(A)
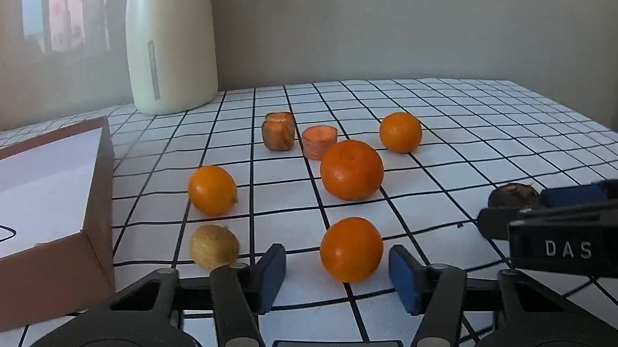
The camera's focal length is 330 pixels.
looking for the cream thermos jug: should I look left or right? left
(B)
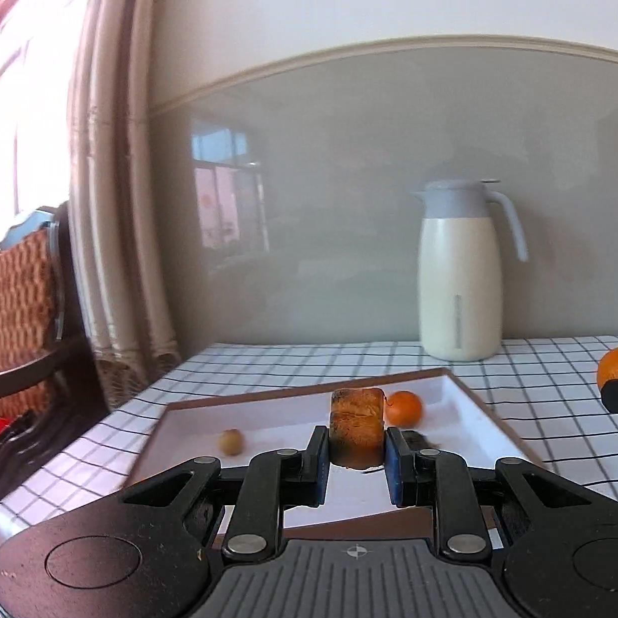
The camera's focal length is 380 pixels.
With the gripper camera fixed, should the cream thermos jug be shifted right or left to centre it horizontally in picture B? left
